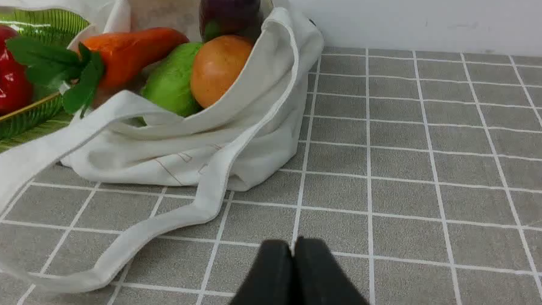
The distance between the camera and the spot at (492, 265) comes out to 13.2 inches.
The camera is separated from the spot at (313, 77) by 20.5 inches.
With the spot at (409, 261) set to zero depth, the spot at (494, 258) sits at 9.5 inches.
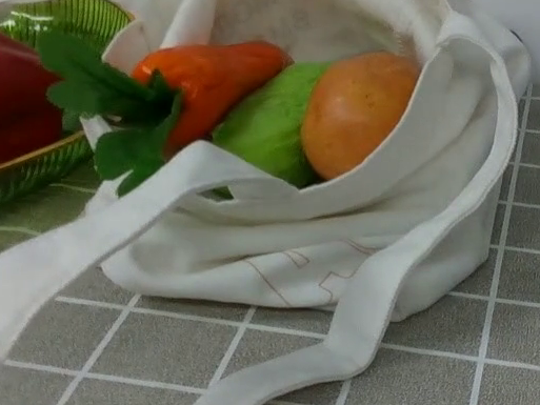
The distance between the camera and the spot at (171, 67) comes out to 16.7 inches.
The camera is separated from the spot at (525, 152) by 19.5 inches.
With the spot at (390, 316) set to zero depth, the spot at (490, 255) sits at 2.5 inches.
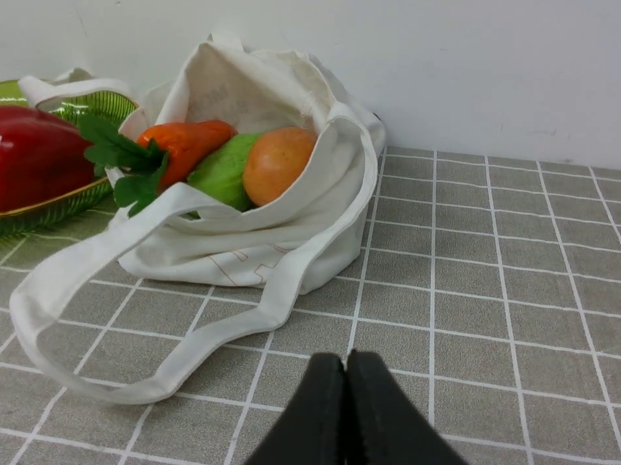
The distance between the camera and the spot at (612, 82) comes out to 20.3 inches.
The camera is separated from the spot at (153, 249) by 14.8 inches.
